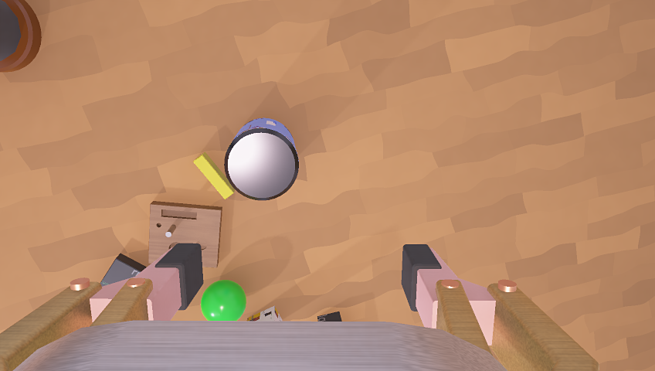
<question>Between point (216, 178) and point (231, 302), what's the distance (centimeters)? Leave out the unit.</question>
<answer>15.2</answer>
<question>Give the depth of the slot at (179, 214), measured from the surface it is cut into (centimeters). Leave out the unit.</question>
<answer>0.5</answer>
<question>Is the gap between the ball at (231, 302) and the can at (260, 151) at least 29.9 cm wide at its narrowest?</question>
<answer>No</answer>
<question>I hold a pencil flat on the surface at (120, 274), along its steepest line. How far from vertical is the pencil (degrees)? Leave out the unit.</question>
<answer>90</answer>
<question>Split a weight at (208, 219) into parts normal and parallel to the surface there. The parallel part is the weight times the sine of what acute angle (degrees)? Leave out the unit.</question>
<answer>0</answer>
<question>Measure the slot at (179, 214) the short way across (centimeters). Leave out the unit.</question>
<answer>1.0</answer>
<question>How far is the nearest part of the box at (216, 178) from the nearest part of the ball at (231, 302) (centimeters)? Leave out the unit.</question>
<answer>10.6</answer>
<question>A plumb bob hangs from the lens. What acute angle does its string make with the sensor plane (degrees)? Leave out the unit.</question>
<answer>74</answer>
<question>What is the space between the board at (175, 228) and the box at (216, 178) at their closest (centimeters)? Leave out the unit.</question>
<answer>1.7</answer>
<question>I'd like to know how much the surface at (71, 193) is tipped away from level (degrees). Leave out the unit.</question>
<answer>0</answer>
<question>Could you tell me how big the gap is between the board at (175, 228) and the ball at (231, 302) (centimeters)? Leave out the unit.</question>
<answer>1.6</answer>
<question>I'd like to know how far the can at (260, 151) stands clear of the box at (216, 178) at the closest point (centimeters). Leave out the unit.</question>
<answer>2.4</answer>
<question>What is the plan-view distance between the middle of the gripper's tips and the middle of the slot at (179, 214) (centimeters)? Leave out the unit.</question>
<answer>16.5</answer>
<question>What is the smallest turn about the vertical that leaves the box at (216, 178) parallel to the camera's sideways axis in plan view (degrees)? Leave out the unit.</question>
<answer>55</answer>
